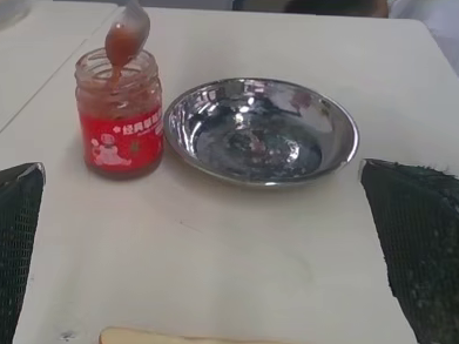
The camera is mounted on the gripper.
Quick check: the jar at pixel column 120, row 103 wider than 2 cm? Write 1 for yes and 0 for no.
1
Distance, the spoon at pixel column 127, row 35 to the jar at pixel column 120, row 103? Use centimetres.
Straight line: 4.3 cm.
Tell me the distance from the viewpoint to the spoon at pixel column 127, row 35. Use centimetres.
That's 27.8 cm.
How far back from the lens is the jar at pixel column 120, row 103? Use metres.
Looks like 0.293 m.
